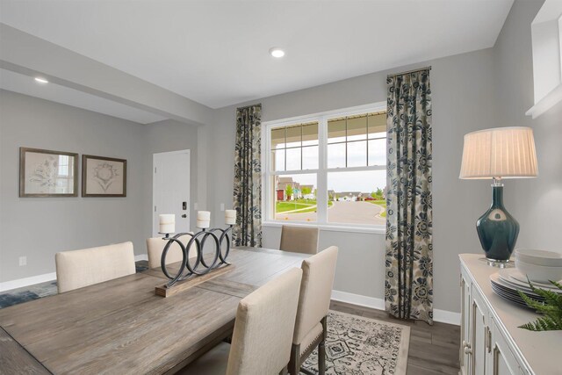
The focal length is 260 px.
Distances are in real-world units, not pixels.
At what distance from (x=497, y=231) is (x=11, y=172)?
5.25 metres

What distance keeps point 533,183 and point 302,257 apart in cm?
163

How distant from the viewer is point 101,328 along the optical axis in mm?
1057

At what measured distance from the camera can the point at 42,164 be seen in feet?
12.6

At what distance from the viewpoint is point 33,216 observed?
3.75 metres

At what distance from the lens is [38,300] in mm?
1294

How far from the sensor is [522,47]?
1.76 metres

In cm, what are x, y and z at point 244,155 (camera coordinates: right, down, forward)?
(-53, -46, 383)

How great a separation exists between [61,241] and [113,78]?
110 inches

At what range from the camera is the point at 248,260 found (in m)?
2.17

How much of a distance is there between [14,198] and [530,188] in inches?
218

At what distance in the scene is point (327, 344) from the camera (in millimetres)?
2242

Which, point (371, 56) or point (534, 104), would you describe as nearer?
point (534, 104)

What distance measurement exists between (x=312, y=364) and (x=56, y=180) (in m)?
4.37

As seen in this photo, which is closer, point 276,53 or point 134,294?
point 134,294

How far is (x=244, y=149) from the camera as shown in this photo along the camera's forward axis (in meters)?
3.83

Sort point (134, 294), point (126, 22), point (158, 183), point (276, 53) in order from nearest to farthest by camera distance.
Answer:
point (134, 294) → point (126, 22) → point (276, 53) → point (158, 183)

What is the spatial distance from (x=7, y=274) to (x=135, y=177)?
2246 millimetres

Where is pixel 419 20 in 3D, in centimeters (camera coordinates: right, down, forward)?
(110, -133, 212)

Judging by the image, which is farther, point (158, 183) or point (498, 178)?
point (158, 183)

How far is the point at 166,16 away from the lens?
206 cm

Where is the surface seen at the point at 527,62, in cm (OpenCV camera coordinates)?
(155, -79, 167)

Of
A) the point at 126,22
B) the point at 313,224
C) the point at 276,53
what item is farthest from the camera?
the point at 313,224
